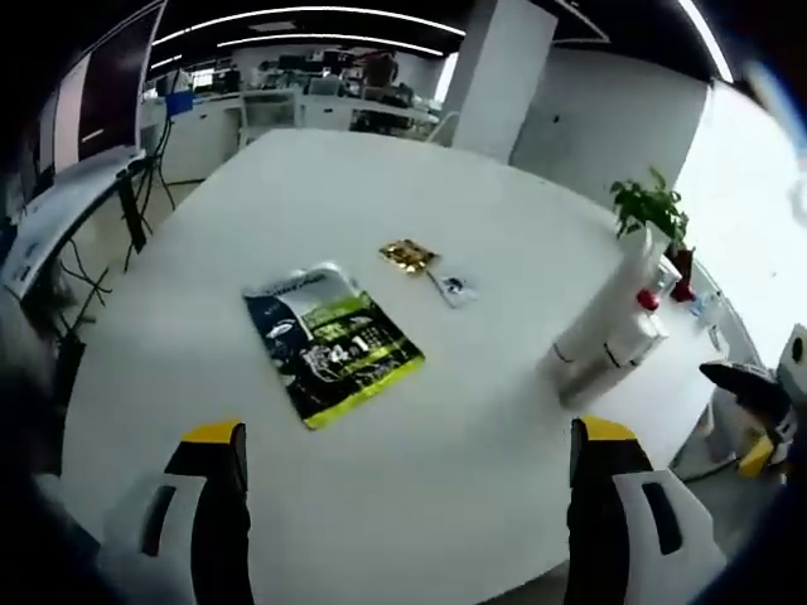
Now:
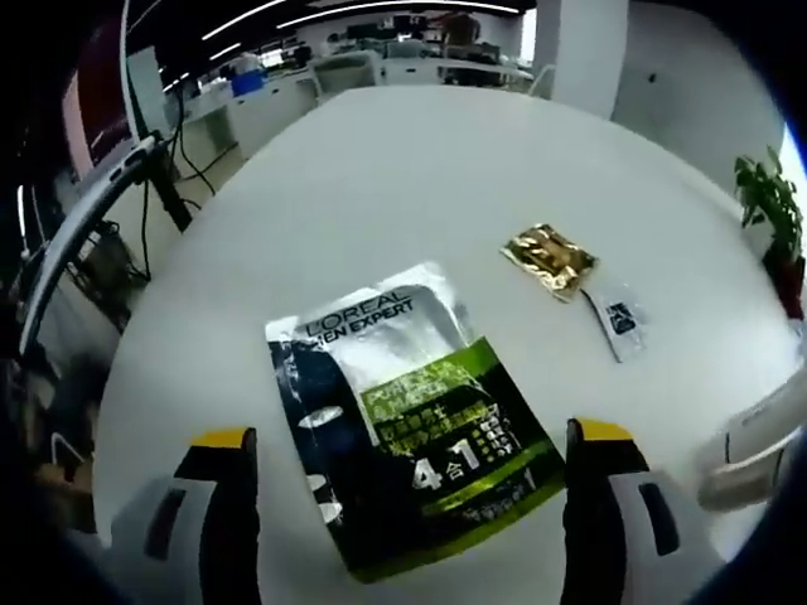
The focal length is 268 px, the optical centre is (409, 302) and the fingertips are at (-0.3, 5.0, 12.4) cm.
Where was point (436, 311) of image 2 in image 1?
[339, 281]
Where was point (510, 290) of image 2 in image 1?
[380, 273]
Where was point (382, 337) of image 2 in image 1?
[309, 291]
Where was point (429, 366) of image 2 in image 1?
[337, 303]
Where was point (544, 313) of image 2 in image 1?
[400, 282]
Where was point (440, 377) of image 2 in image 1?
[342, 308]
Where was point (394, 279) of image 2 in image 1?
[313, 265]
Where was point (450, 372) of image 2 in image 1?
[348, 306]
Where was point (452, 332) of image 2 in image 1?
[348, 290]
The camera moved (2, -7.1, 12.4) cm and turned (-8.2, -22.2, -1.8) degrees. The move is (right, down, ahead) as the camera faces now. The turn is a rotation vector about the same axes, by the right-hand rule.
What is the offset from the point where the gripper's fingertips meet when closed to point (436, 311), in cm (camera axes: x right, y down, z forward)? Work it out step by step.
Same point in image 1: (339, 281)
Lens distortion: small
With the camera's turn undone = (339, 281) rotated by (8.2, 22.2, 1.8) degrees = (446, 242)
Parallax in y = 242 − 311 = -69 px
Pixels from centre = 242 − 302 = -60 px
Depth = (focal length × move down − pixels from centre × move ahead) ÷ parallax = (268 × (-7.1) − (-60) × 12.4) ÷ (-69) = (-1902.8 − (-744)) ÷ (-69) = -1158.8 ÷ (-69) = 16.8 cm
Right of the camera = (x − centre x) × depth ÷ focal length = (436 − 409) × 16.8 ÷ 268 = 1.7 cm
Down from the camera = (y − centre y) × depth ÷ focal length = (311 − 302) × 16.8 ÷ 268 = 0.6 cm
From the fingertips = (right, down, depth) − fingertips = (1.7, 0.6, 16.8) − (-0.3, 5.0, 12.4) = (2.0, -4.4, 4.4) cm
Is that point where the fingertips would close? no
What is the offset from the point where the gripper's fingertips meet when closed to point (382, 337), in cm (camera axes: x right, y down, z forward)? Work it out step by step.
Same point in image 1: (309, 291)
Lens distortion: small
With the camera's turn undone = (309, 291) rotated by (8.2, 22.2, 1.8) degrees = (418, 252)
Parallax in y = 252 − 337 = -85 px
Pixels from centre = 252 − 302 = -50 px
Depth = (focal length × move down − pixels from centre × move ahead) ÷ parallax = (268 × (-7.1) − (-50) × 12.4) ÷ (-85) = (-1902.8 − (-620)) ÷ (-85) = -1282.8 ÷ (-85) = 15.1 cm
Right of the camera = (x − centre x) × depth ÷ focal length = (382 − 409) × 15.1 ÷ 268 = -1.5 cm
Down from the camera = (y − centre y) × depth ÷ focal length = (337 − 302) × 15.1 ÷ 268 = 2.0 cm
From the fingertips = (right, down, depth) − fingertips = (-1.5, 2.0, 15.1) − (-0.3, 5.0, 12.4) = (-1.2, -3.0, 2.7) cm
Is that point where the fingertips would close? no
